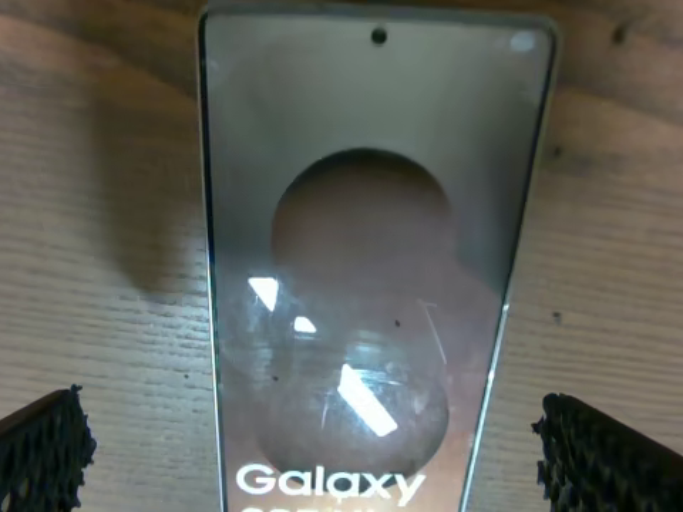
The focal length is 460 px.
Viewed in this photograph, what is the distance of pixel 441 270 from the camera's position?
0.128 metres

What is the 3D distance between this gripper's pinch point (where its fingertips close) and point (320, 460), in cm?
5.8

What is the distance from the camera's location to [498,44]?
0.106 m

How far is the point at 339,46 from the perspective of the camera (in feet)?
0.340

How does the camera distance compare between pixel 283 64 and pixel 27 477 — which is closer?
pixel 27 477

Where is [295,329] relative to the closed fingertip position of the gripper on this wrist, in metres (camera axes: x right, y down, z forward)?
(-0.008, -0.014, 0.033)

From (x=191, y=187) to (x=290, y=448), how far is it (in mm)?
85

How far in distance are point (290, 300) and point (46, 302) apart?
0.223 feet

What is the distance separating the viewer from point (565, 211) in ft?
0.417

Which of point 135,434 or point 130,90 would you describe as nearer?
point 130,90

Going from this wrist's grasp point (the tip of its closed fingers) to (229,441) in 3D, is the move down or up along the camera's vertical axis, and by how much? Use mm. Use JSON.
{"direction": "down", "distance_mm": 23}

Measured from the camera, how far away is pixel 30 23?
0.101 m

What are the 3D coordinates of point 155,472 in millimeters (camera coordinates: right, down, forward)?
(-61, 71, 149)

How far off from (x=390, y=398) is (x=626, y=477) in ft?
0.247

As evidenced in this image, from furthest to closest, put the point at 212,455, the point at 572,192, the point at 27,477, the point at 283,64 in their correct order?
the point at 212,455 → the point at 572,192 → the point at 283,64 → the point at 27,477

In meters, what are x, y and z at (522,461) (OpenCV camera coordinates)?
(0.061, 0.070, 0.158)

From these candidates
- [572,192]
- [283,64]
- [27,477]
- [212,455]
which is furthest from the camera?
[212,455]

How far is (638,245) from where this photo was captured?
0.132 meters

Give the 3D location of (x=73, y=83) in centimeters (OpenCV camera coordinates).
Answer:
(-6.3, -4.1, 10.6)

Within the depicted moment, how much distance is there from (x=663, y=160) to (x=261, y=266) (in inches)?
4.30

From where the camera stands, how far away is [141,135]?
0.111m

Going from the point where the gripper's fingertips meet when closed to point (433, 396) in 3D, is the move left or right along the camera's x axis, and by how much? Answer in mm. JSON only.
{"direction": "right", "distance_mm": 32}

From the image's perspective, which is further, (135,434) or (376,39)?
(135,434)

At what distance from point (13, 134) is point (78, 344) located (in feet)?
0.194

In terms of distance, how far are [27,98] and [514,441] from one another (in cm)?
17.2

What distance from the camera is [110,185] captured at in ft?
0.376

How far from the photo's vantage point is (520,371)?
14.4cm
